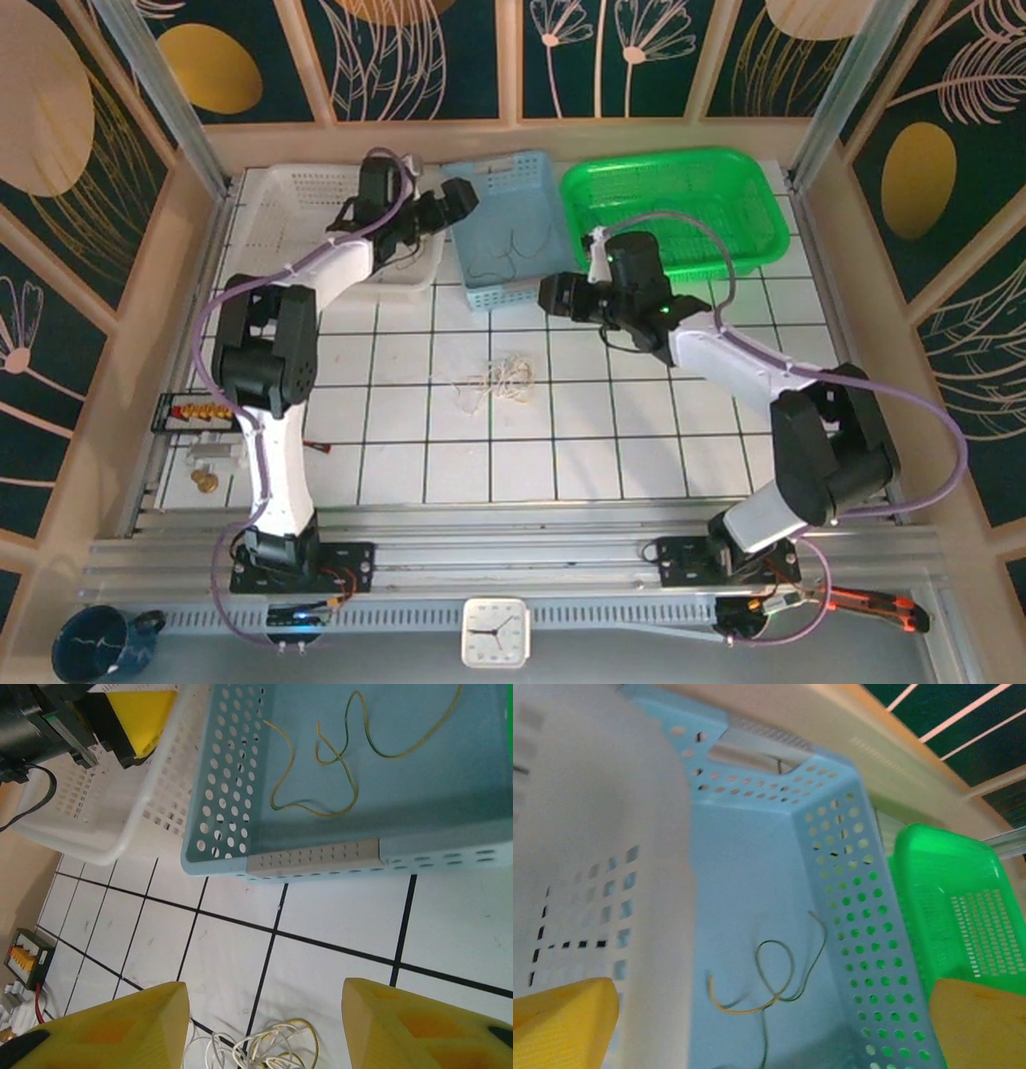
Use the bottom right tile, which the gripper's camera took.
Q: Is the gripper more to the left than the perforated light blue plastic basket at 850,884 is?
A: yes
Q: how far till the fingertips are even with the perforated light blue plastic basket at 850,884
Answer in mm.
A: To be level with the perforated light blue plastic basket at 850,884, the gripper must still advance 187 mm.
